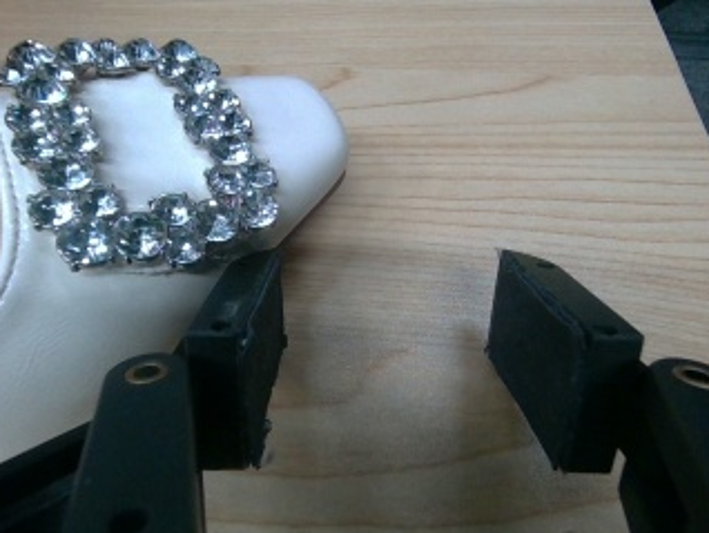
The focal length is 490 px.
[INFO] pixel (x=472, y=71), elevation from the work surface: 0.0 centimetres.
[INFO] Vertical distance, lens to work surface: 10.8 centimetres.
